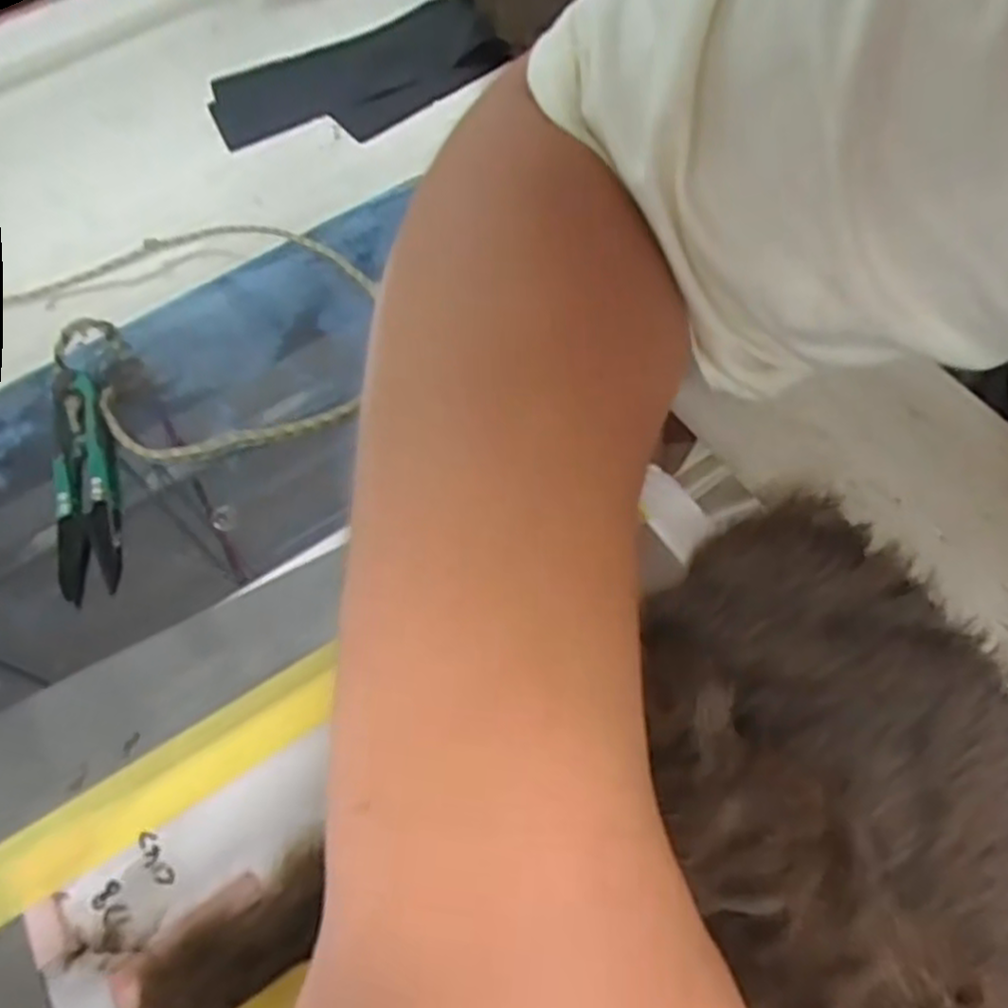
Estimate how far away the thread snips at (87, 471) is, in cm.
30.6
